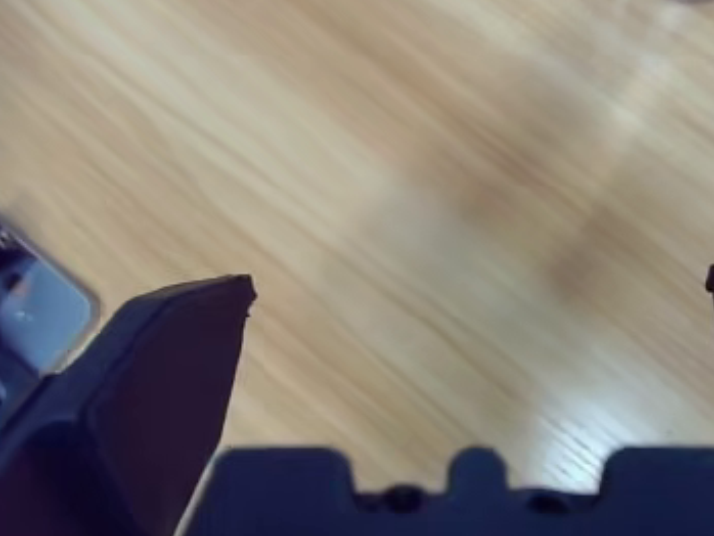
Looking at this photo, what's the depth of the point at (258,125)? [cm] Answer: 31.7
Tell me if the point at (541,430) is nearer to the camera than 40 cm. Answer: yes
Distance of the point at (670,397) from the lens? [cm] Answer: 24.7
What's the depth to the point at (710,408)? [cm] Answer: 24.2
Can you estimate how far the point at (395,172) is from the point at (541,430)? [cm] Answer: 13.9
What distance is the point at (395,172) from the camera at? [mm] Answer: 296
